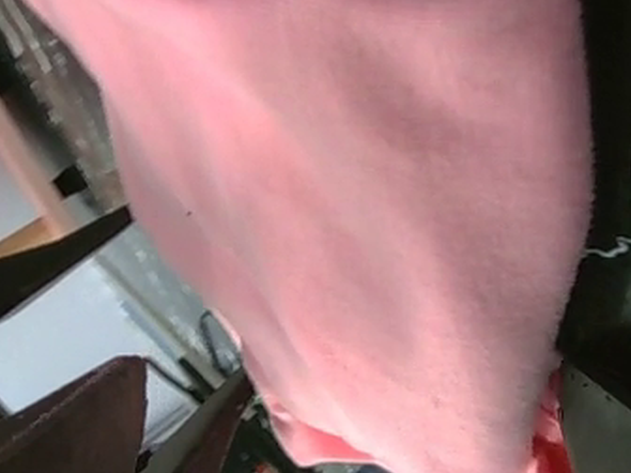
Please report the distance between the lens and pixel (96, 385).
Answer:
Maybe 12.0 cm.
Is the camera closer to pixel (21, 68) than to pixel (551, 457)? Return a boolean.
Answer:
false
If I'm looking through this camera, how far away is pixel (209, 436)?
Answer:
25.3 cm, roughly.
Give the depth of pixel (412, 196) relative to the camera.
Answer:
It's 10.6 cm away.
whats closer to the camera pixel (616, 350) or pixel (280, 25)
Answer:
Pixel (280, 25) is the nearer one.
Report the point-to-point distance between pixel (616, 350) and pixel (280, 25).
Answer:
Roughly 8.3 cm in a straight line.
